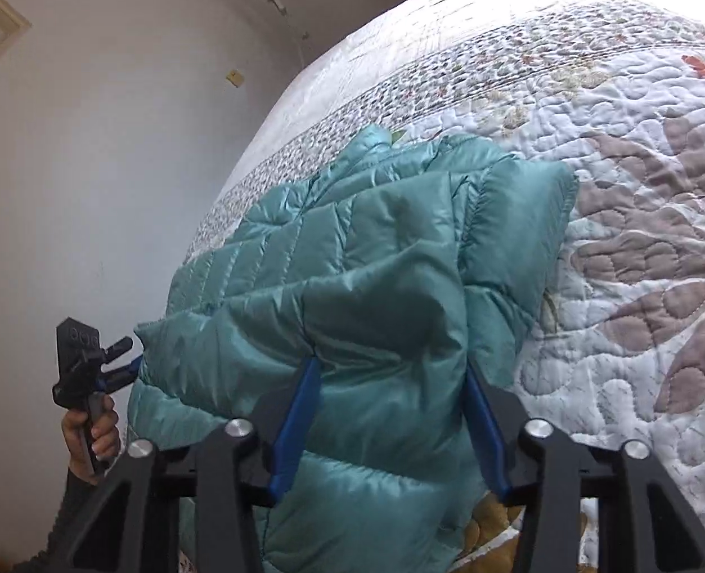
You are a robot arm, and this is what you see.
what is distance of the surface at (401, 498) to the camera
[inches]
~4.4 inches

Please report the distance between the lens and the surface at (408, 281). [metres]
~0.132 metres

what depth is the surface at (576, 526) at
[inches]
~1.7 inches

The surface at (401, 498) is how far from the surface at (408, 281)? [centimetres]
~8.5 centimetres

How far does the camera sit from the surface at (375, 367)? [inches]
~5.5 inches

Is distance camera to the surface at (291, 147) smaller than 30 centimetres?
no

